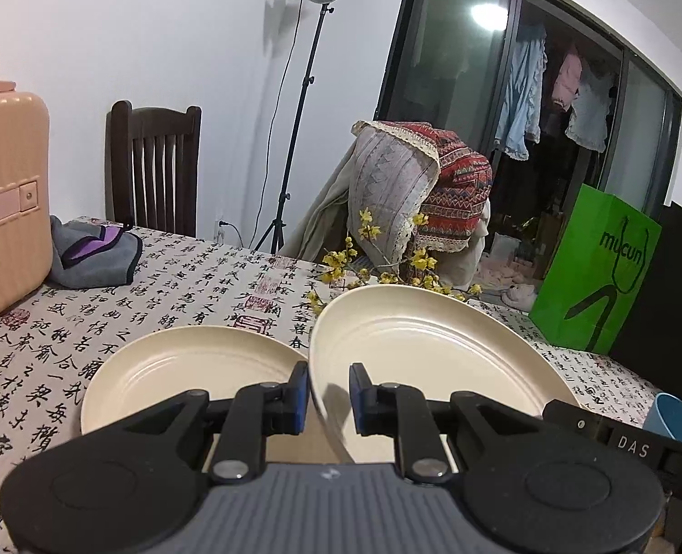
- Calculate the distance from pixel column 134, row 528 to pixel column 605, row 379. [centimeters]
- 64.2 cm
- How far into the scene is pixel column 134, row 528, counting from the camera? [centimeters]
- 3.5 cm
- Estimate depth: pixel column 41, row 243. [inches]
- 11.2 in
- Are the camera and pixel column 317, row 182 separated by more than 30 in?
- Yep
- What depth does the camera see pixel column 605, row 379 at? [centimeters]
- 43.2 cm
